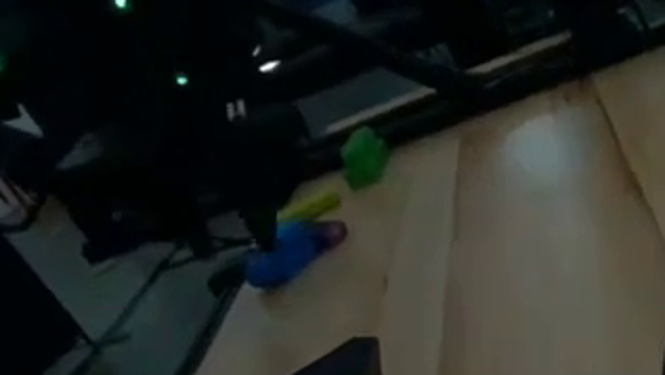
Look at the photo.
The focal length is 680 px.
Order pixel (638, 254) and pixel (615, 189) by distance to the camera: which is closest?
A: pixel (638, 254)
B: pixel (615, 189)

A

How far do you reckon pixel (638, 254) is from pixel (615, 189)?
A: 190 millimeters
B: 87 millimeters
C: 413 millimeters

B

Who is nearer to the camera, pixel (628, 147) or pixel (405, 156)?
A: pixel (405, 156)
B: pixel (628, 147)

B

